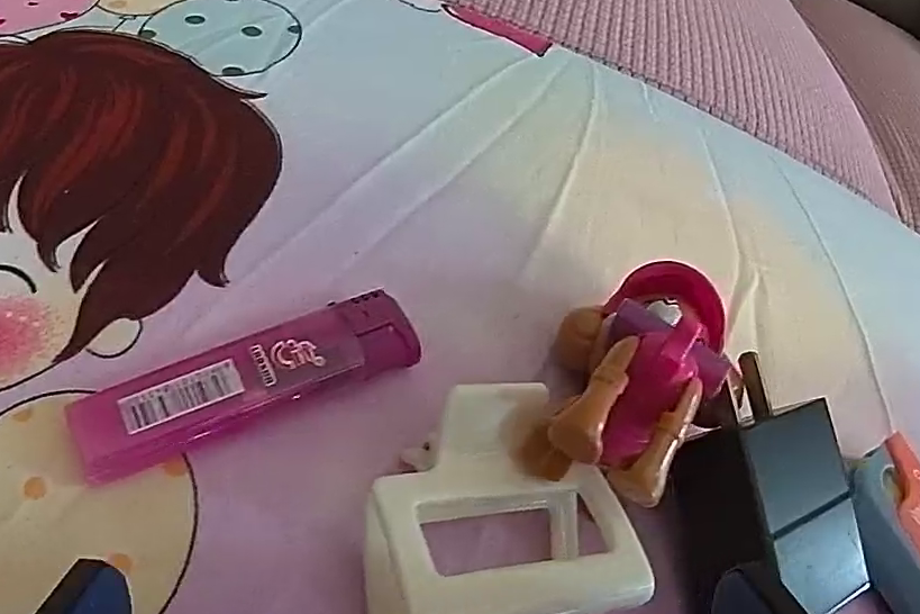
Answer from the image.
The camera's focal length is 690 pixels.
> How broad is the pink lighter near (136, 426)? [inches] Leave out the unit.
0.7
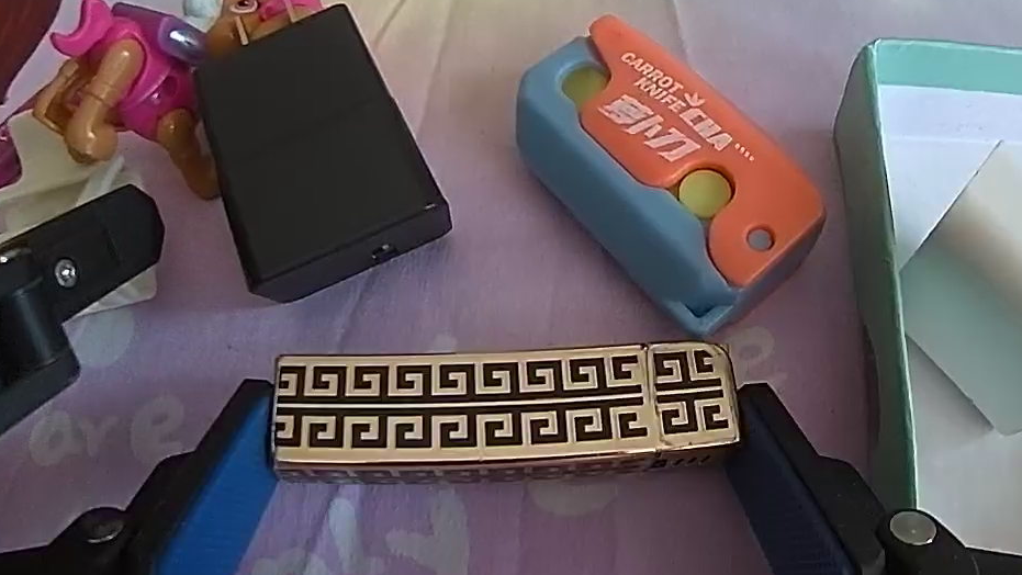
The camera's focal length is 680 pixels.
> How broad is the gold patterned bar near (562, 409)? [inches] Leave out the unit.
0.8
